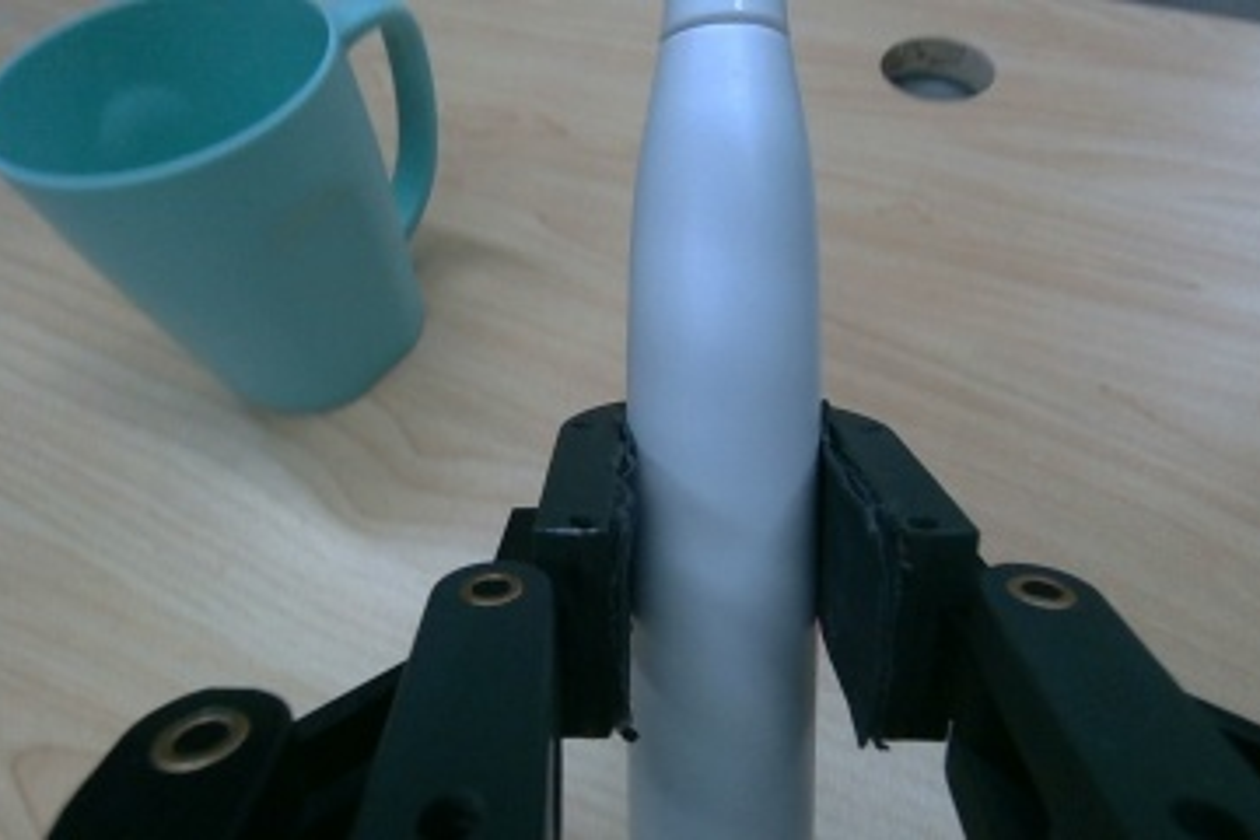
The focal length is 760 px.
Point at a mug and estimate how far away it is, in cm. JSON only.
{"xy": [232, 211], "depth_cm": 18.0}
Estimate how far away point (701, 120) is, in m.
0.090
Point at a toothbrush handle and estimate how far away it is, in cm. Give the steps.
Pixel: (719, 435)
Endpoints: (631, 420), (817, 420)
Span in pixels = 817 - 631 = 186 px
Actual span ≈ 2.3 cm
Distance = focal length * actual span / span in pixels = 760 * 2.3 / 186 = 9.4 cm
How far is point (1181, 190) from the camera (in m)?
0.289
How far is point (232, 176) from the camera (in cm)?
17.3
